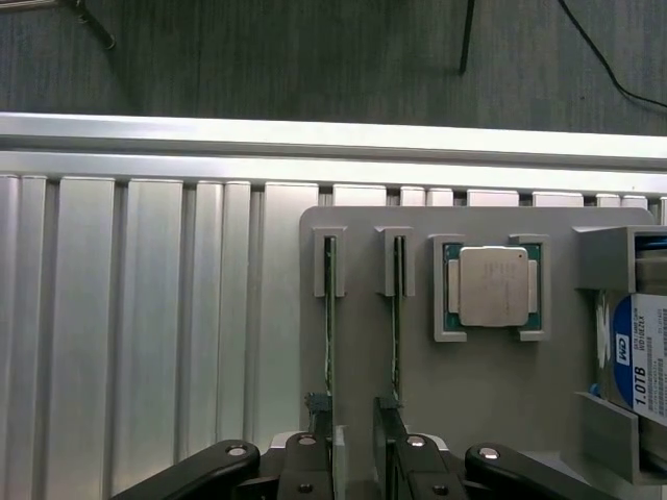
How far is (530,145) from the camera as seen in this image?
0.25m

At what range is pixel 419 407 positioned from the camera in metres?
0.23

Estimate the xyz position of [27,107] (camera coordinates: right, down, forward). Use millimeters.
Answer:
(-793, -383, 1054)

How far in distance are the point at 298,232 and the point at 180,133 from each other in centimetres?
9.1

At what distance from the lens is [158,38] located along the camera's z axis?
1.07 meters

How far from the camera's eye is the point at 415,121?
43.07 inches

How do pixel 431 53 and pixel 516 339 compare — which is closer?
pixel 516 339

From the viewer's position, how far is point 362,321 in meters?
0.23

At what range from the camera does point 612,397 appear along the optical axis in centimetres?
21.6

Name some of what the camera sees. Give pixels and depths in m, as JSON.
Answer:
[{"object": "silver hard drive", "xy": [638, 359], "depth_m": 0.199}, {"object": "processor chip", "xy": [494, 286], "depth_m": 0.220}, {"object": "grey holder", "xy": [468, 396], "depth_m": 0.231}]

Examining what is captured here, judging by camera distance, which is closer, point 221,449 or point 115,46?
point 221,449

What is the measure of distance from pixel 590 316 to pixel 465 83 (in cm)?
102.5

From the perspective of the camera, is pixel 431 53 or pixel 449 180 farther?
pixel 431 53

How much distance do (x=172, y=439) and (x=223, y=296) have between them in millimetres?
86

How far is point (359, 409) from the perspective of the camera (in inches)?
8.98

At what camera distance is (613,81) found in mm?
1128

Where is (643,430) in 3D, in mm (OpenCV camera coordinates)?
(150, 85, 196)

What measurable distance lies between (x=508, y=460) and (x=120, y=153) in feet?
0.82
